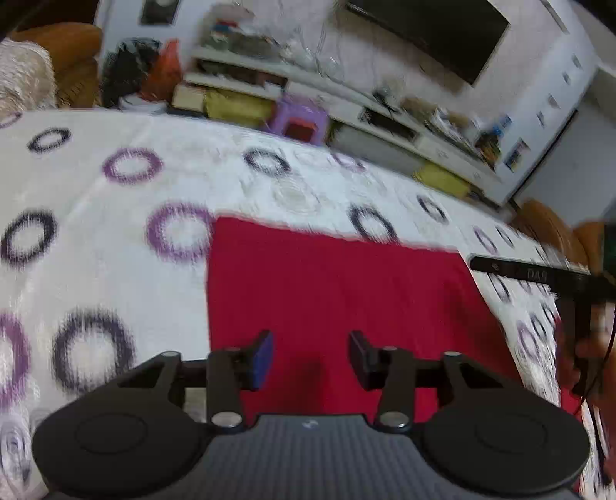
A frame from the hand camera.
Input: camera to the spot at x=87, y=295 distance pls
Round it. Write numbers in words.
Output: fourteen centimetres
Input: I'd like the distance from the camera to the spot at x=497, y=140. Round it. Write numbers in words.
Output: one hundred ninety-eight centimetres
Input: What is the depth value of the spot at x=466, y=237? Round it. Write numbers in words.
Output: forty-three centimetres
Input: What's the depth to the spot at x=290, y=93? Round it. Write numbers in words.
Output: one hundred thirty-five centimetres
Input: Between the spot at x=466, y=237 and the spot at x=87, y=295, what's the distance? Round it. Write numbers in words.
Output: fifty centimetres
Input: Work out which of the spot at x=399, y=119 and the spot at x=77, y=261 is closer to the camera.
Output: the spot at x=77, y=261
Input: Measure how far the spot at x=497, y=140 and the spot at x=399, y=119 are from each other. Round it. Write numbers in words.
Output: one hundred twenty-two centimetres
